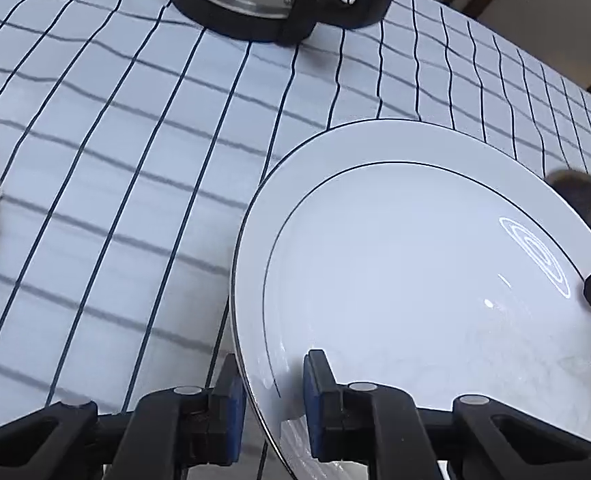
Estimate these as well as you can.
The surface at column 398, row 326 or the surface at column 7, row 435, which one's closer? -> surface at column 7, row 435
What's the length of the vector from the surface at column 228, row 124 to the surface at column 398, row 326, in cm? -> 20.7
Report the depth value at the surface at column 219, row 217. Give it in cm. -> 30.7
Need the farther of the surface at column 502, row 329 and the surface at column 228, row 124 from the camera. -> surface at column 228, row 124
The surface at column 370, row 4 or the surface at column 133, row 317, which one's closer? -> surface at column 133, row 317
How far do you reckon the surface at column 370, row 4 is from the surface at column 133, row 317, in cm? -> 25.5
